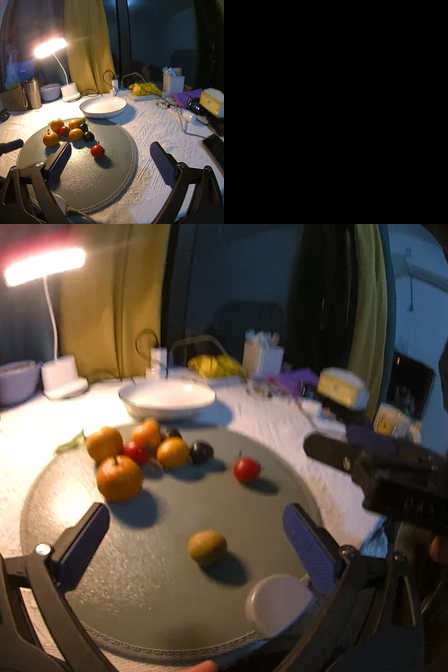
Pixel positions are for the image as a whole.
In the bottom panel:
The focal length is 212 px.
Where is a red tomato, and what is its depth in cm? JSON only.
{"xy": [246, 469], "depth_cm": 21.3}
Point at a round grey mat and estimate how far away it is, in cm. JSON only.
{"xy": [161, 596], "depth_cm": 11.7}
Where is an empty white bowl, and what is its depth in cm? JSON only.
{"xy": [166, 398], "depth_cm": 41.0}
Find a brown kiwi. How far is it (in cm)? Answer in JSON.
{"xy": [207, 547], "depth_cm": 13.3}
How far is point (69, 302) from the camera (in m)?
0.345
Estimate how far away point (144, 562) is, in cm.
13.8
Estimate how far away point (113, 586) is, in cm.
11.7
